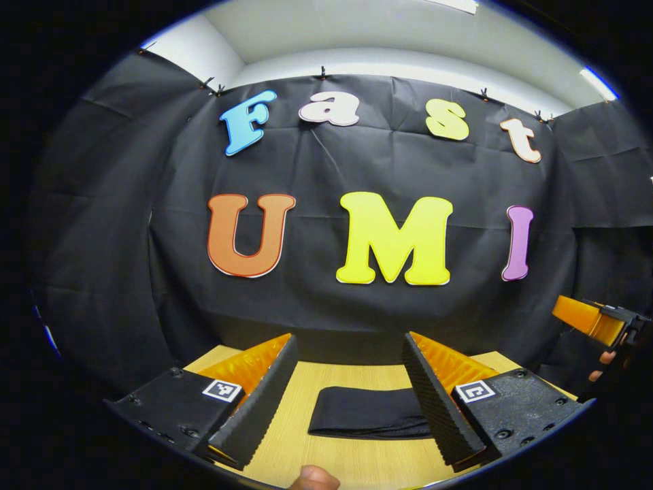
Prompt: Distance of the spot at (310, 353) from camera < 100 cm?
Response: yes

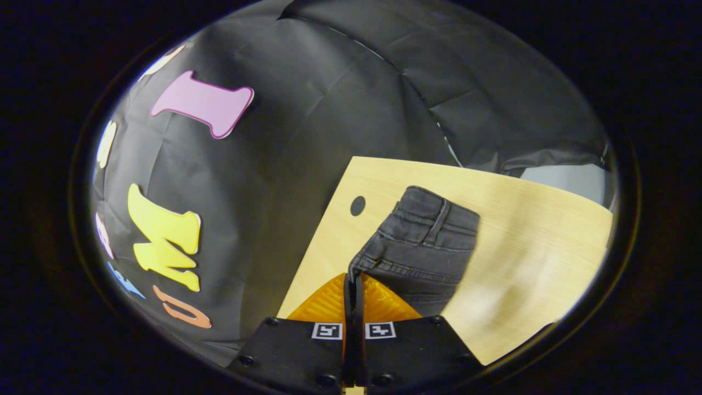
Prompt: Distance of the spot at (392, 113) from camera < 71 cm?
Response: yes

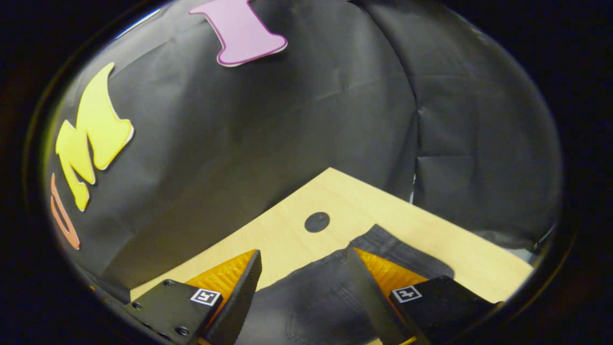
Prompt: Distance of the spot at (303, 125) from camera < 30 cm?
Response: no

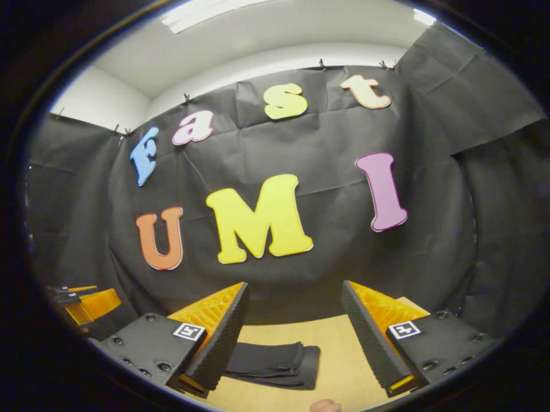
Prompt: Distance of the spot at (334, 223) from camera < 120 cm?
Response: yes

